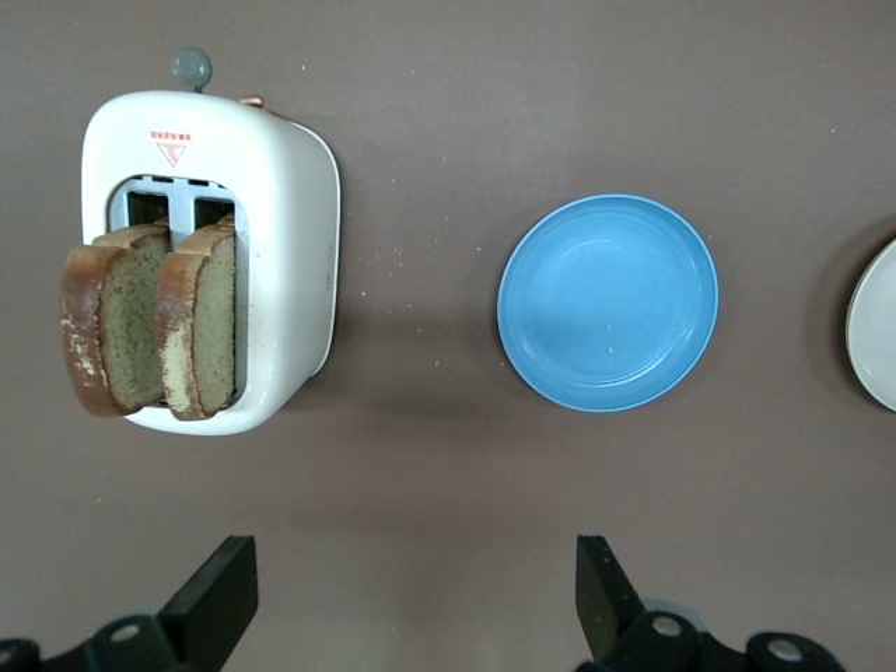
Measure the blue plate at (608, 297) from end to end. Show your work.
Actual span ≈ 19.7 cm
Endpoints: (499, 303), (717, 303)
Apparent span = 717 − 499 = 218 px
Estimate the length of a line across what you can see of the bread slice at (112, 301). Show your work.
Actual span ≈ 10.3 cm
Endpoints: (108, 415), (116, 231)
Apparent span = √((116 − 108)² + (415 − 231)²) = 184 px
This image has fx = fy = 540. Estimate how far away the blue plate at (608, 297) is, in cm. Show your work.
Depth = focal length × actual span ÷ apparent span = 540 × 19.7 ÷ 218 = 48.8 cm
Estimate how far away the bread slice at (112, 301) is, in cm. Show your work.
Depth = focal length × actual span ÷ apparent span = 540 × 10.3 ÷ 184 = 30.2 cm
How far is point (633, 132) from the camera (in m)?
0.472
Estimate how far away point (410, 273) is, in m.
0.502
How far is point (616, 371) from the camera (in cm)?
51.7
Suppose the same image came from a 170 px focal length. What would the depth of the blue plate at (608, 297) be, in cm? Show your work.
Depth = focal length × actual span ÷ apparent span = 170 × 19.7 ÷ 218 = 15.4 cm
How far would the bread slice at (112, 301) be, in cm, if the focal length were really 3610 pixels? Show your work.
Depth = focal length × actual span ÷ apparent span = 3610 × 10.3 ÷ 184 = 202.1 cm
